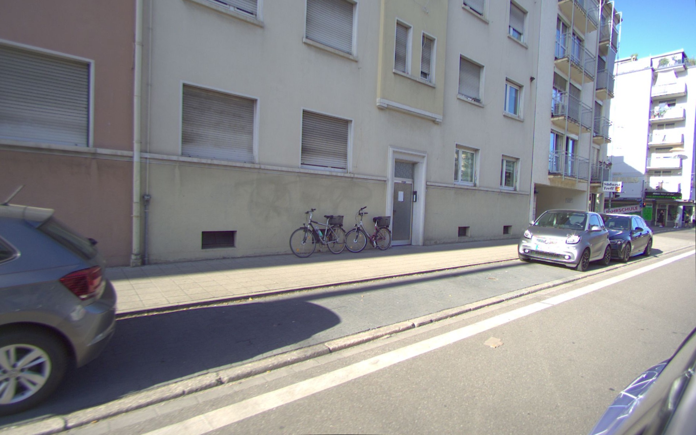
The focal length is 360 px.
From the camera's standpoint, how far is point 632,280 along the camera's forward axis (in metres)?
8.22

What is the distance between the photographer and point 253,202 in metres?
8.28

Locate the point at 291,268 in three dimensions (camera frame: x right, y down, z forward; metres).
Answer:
(-1.04, 1.06, 7.21)

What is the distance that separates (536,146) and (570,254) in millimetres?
8996

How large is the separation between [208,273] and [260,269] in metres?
0.94

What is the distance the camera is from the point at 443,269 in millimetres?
8247

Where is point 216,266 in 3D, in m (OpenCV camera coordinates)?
(-2.47, 0.99, 6.99)

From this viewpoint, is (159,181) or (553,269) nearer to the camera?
(159,181)

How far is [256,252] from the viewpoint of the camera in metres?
8.38

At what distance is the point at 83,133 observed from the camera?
6378 mm

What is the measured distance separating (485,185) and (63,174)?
516 inches

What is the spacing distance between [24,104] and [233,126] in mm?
3511

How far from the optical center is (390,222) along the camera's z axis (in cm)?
1069

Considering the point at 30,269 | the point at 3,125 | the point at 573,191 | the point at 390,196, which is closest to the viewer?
the point at 30,269

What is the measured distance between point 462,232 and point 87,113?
39.1ft

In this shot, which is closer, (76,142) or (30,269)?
(30,269)

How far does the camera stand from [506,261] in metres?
9.74

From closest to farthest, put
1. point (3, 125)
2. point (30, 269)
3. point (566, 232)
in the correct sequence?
point (30, 269)
point (3, 125)
point (566, 232)

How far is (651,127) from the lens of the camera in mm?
42766

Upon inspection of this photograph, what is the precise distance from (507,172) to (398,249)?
9295mm

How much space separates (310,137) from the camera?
365 inches

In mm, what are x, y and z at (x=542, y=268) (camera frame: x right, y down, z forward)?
(4980, 1312, 8998)

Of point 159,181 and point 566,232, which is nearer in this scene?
point 159,181
